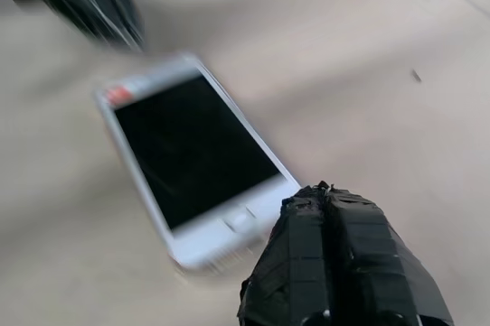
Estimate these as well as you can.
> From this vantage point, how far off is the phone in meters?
0.165
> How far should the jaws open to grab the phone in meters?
0.060
